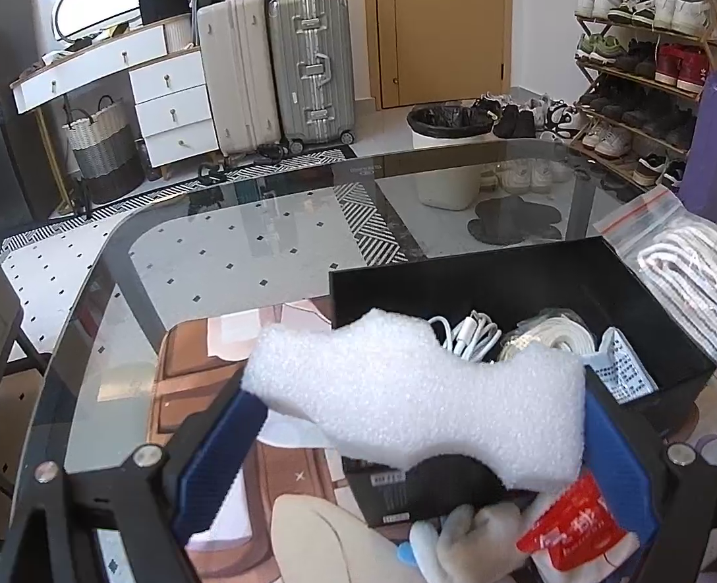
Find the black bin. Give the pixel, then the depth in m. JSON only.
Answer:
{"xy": [669, 341], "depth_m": 0.165}

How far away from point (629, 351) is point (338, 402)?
182 mm

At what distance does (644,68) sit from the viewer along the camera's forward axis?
1064 millimetres

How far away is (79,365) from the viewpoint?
0.947 feet

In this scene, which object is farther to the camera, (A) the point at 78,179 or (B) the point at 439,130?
(A) the point at 78,179

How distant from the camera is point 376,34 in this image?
193.7 centimetres

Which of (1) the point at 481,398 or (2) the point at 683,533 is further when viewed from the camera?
(1) the point at 481,398

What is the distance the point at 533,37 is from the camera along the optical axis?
6.212 feet

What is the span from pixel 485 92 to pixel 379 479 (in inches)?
104.87

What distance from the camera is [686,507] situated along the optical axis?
4.7cm

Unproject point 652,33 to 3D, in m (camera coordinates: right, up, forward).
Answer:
(1.112, 0.997, 1.019)

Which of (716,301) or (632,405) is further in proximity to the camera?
(632,405)

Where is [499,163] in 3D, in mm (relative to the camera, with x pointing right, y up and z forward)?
(194, 177, 519)

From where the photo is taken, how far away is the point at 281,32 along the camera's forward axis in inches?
56.20

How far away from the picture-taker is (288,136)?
5.751 ft

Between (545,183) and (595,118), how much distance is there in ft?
5.09

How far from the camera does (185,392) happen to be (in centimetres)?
25.8

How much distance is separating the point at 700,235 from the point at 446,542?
165 millimetres
